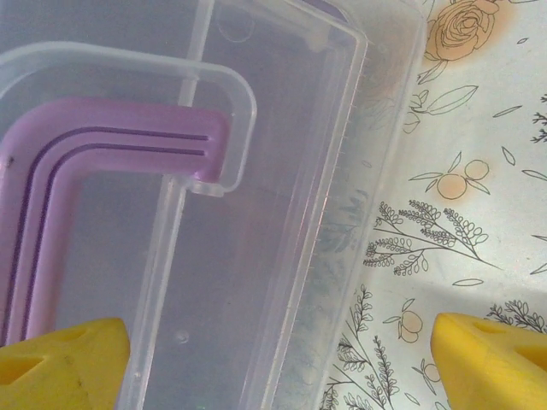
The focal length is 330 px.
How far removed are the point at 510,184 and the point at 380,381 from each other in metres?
0.100

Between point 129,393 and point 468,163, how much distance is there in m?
0.198

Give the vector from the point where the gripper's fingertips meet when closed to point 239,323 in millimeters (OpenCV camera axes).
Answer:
(-21, 31, 93)

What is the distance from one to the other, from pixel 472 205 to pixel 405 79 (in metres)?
0.066

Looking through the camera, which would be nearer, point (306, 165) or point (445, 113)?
point (445, 113)

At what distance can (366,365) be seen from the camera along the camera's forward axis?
156 mm

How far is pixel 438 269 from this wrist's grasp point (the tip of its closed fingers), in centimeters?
7.9

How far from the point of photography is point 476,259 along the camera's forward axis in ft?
0.415

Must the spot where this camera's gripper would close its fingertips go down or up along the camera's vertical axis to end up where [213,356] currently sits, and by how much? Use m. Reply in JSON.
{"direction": "down", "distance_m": 0.049}

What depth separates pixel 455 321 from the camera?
0.083 metres

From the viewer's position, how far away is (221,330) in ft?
0.603

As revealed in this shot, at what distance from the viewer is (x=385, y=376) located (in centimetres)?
14.8

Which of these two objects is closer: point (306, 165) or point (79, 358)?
point (79, 358)

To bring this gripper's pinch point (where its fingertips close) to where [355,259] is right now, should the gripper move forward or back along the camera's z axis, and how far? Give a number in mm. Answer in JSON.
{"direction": "forward", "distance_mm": 71}

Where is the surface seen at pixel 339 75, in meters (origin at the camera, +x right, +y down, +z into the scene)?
(0.034, -0.069, 0.178)

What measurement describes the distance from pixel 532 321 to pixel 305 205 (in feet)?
0.358

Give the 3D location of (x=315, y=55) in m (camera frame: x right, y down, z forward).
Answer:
(0.021, -0.079, 0.175)

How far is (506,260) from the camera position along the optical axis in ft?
0.392

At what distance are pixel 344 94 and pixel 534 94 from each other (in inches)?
3.32

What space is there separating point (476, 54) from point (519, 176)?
0.174 feet

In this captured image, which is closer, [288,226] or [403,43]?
[403,43]

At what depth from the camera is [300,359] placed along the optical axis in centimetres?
18.4

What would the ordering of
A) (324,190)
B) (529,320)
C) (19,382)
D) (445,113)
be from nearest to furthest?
1. (19,382)
2. (529,320)
3. (445,113)
4. (324,190)

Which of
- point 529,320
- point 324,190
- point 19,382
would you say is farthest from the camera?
point 324,190

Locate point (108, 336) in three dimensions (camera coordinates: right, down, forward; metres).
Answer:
(-0.042, 0.034, 0.084)

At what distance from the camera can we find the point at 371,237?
0.160m

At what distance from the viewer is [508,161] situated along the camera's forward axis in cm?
12.2
